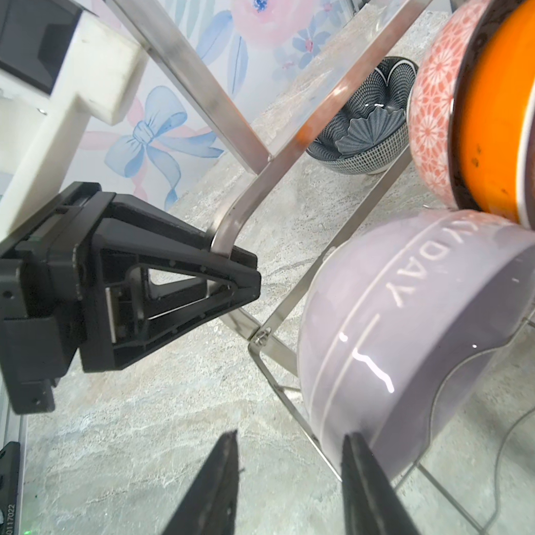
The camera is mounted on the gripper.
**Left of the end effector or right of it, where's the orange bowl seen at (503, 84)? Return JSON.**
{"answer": "right"}

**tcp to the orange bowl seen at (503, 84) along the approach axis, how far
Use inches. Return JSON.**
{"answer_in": 3.4}

